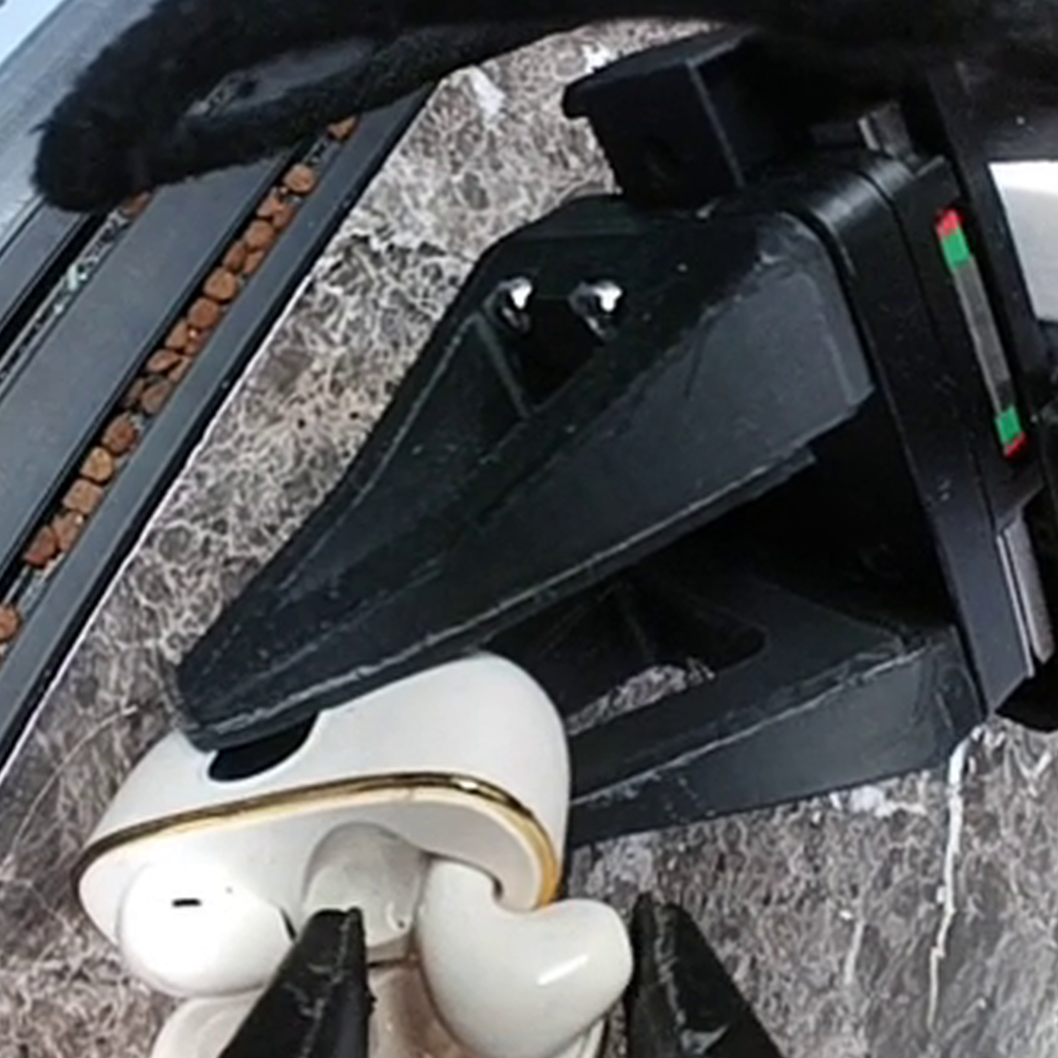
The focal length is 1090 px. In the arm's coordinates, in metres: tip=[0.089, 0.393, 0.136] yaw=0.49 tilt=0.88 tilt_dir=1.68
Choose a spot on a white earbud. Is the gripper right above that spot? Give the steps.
White earbud: at (519, 986)
Where the gripper would land: (497, 955)
Offset right in the picture: about -0.003 m
Offset up in the picture: about -0.001 m
Picture right, in the arm's axes = (cos(yaw), sin(yaw)) = (cos(0.49), sin(0.49)) = (0.882, 0.471)
Picture up, in the arm's axes = (-sin(yaw), cos(yaw)) = (-0.471, 0.882)
Move = offset right * picture right + offset up * picture up = -0.003 * (0.882, 0.471) + (-0.001) * (-0.471, 0.882) = (-0.002, -0.002) m
Target = tip + move = (0.089, 0.393) + (-0.002, -0.002) = (0.087, 0.391) m
Distance to move = sqrt((-0.002)^2 + (-0.002)^2) = 0.003 m
Lined up (within 0.02 m)? 0.003 < 0.02, so yes
